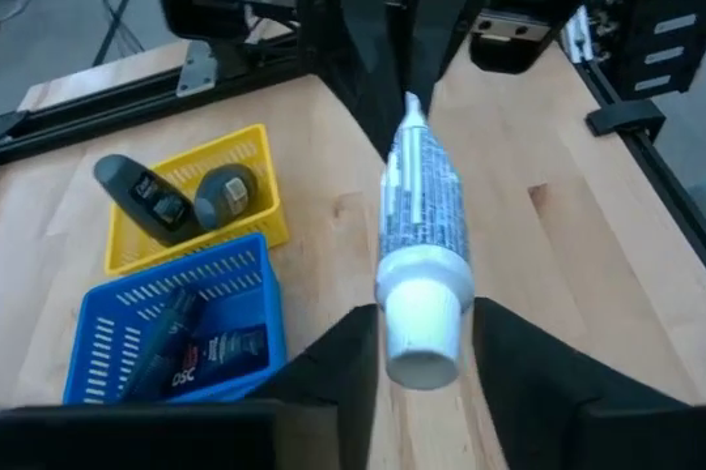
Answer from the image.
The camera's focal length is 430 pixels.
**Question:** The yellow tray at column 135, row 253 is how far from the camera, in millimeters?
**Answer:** I'd estimate 365 mm.

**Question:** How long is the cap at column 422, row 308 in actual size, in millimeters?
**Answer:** About 24 mm, I think.

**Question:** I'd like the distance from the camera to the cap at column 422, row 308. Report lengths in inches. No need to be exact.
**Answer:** Looks like 4 in.

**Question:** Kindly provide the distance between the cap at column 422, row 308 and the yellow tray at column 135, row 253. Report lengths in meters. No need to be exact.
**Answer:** I get 0.35 m.

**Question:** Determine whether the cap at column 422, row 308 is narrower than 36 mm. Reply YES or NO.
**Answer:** YES

